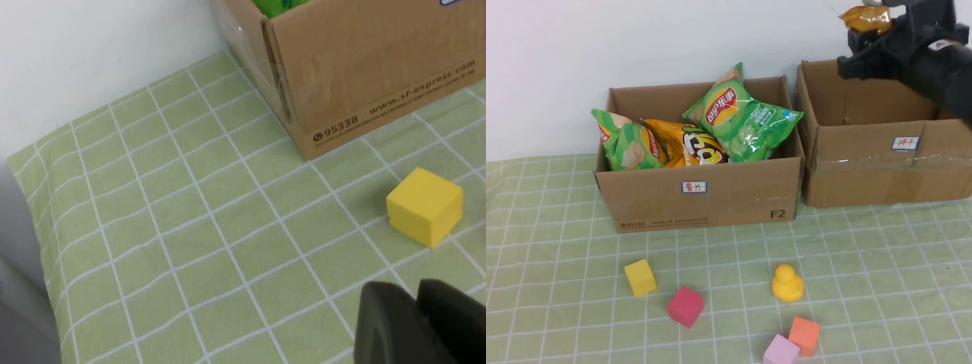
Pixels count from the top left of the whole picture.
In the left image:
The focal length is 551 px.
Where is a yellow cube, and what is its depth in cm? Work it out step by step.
Location: (423, 206)
Edges: (394, 188), (456, 224)
Size in pixels = √((456 − 394)² + (224 − 188)²) = 72 px
Real size ≈ 5.1 cm
Depth = focal length × real size / size in pixels = 551 × 5.1 / 72 = 39.0 cm
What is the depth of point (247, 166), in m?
0.509
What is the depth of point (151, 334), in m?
0.430
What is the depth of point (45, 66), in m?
0.604
